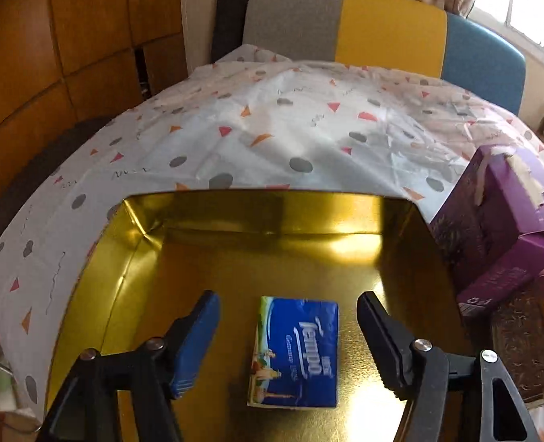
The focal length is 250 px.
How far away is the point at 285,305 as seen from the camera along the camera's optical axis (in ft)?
0.51

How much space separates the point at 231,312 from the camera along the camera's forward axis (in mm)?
187

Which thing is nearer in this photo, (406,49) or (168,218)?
(168,218)

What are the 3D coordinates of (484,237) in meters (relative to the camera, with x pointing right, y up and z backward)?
(0.149, -0.011, -0.126)

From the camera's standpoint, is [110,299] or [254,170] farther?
[254,170]

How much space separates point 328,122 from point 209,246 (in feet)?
0.95

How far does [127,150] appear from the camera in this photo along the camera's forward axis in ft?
1.22

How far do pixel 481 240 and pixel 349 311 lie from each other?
120 mm

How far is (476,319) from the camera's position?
158 mm

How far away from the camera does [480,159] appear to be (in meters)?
0.14

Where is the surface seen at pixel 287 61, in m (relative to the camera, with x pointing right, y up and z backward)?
(0.045, 0.574, -0.757)

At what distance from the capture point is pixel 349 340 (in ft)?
0.55

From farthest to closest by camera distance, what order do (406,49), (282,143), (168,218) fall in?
(406,49) → (282,143) → (168,218)

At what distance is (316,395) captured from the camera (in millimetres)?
118

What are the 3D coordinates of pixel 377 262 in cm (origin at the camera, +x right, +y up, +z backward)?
(9.8, -3.9, -21.4)

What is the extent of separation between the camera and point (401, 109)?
549 millimetres

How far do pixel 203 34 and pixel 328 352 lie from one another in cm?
148.9

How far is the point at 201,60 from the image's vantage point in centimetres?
116.2

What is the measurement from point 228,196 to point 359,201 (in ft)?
0.38

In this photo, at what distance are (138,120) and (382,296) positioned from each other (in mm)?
584

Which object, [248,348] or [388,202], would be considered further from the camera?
[388,202]

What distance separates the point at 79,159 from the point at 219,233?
0.42 metres

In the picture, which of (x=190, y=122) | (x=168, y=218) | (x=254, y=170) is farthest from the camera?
(x=190, y=122)
